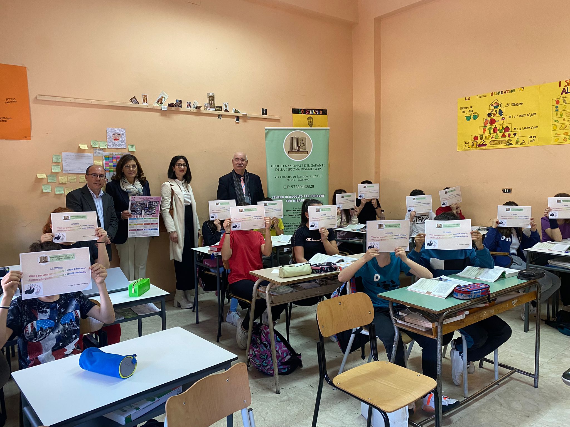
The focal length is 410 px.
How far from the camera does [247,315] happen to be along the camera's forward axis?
3525mm

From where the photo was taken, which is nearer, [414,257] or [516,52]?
[414,257]

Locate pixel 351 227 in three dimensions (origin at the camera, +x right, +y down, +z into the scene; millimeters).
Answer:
(866, 183, 5352)

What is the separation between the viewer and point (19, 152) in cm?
417

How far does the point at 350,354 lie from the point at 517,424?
1247mm

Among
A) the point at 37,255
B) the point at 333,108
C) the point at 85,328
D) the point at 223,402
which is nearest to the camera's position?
the point at 223,402

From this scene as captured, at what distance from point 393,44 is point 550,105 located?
257cm

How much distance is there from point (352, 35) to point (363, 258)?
5.35m

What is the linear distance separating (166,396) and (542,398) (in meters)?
2.38

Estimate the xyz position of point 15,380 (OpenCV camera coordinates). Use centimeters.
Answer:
(-106, 66, 162)

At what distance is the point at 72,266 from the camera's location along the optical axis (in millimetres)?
1986

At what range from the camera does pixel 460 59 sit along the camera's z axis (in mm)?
5574

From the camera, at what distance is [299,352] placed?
3.43 metres

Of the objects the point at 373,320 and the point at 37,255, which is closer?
the point at 37,255

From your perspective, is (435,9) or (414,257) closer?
(414,257)

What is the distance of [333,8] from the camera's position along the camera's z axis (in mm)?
6395

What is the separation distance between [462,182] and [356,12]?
3292 millimetres

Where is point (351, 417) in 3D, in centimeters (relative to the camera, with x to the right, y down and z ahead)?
(40, 122, 246)

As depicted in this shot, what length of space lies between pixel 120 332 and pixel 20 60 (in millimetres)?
3102

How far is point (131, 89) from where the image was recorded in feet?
15.8

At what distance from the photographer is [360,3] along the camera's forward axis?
6.67 meters

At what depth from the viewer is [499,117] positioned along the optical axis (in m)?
5.21

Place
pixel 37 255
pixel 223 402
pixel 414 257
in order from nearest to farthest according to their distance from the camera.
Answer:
pixel 223 402 < pixel 37 255 < pixel 414 257
